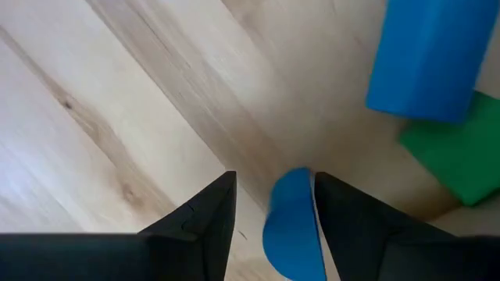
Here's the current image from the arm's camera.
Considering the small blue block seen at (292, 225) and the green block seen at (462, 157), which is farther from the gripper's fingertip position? green block
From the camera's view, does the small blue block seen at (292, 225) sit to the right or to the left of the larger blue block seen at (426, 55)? left
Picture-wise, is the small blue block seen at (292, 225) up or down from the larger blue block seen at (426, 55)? down
